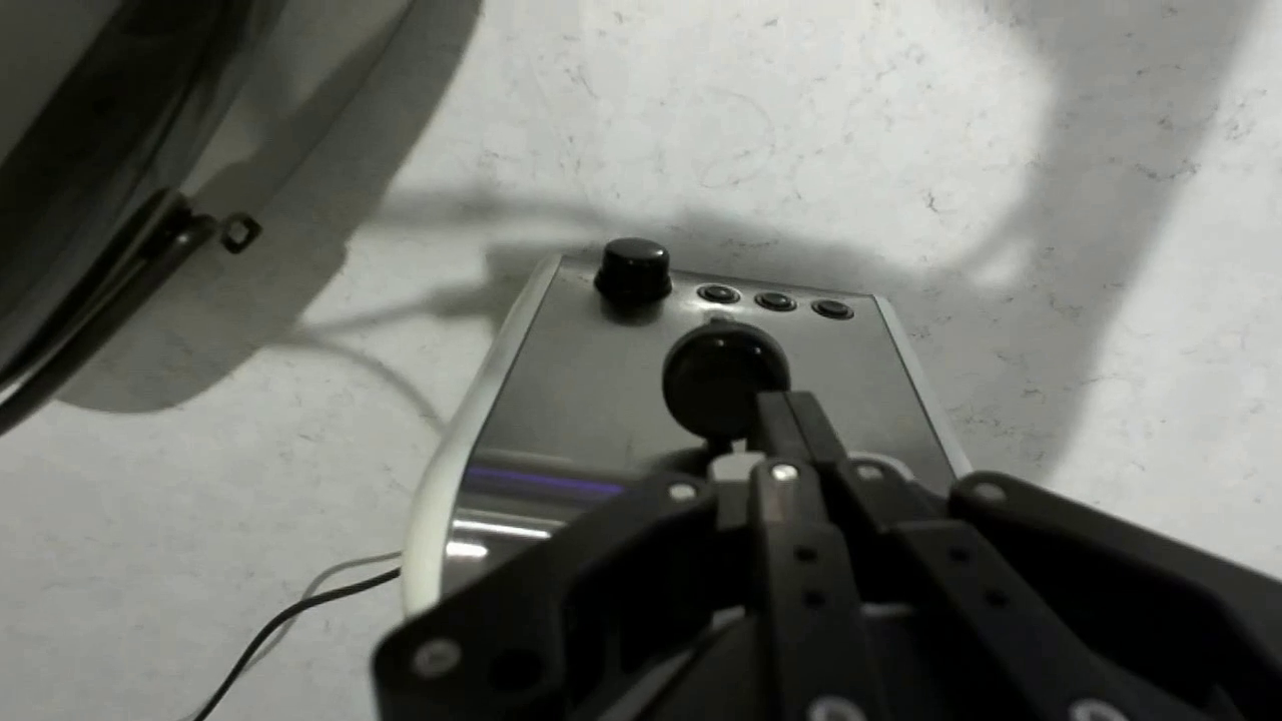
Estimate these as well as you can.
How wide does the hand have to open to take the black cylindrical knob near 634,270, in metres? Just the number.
0.027
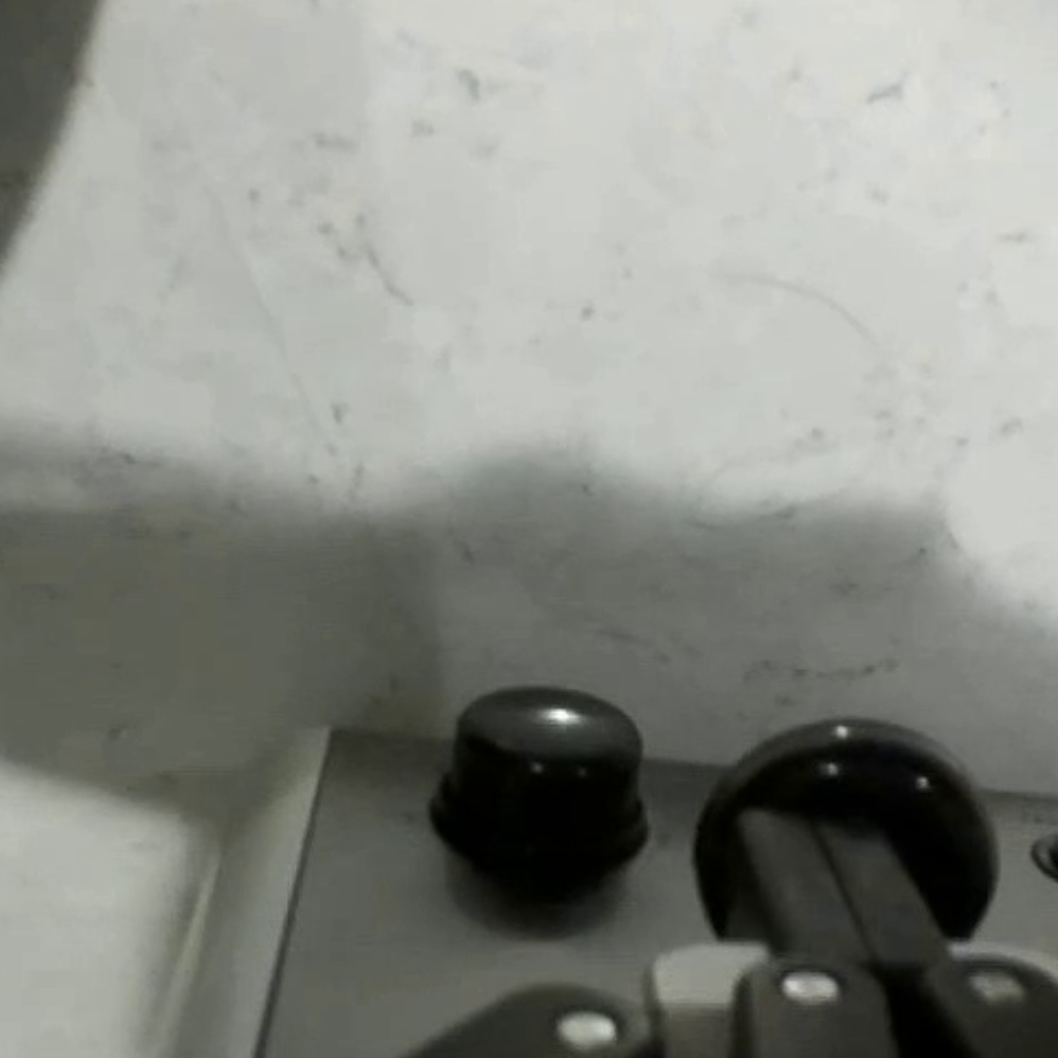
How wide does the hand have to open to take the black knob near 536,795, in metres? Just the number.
0.028
